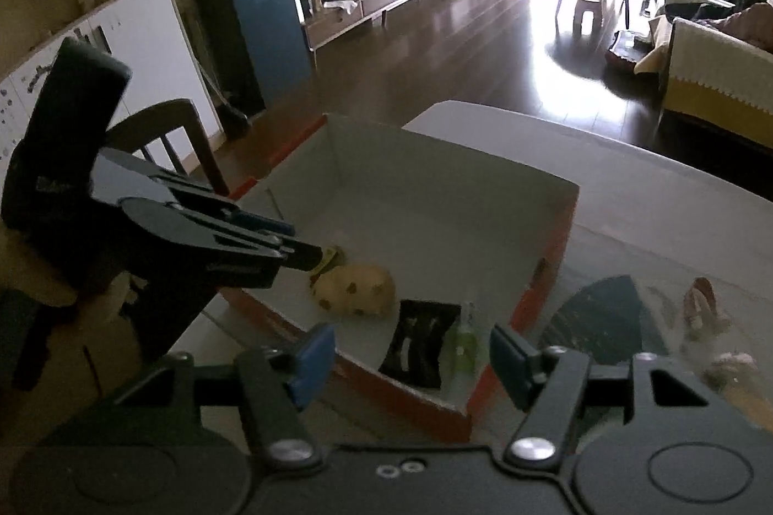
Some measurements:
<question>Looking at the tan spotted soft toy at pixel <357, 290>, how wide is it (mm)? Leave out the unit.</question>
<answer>47</answer>
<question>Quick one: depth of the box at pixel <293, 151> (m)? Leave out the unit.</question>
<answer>0.397</answer>
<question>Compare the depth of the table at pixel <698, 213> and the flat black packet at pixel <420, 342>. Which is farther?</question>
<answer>table</answer>
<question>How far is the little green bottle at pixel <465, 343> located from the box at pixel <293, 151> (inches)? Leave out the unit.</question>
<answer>9.8</answer>
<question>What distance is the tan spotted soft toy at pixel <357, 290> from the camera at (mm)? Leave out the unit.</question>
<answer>347</answer>
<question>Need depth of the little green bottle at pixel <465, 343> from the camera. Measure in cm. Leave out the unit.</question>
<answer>33.0</answer>
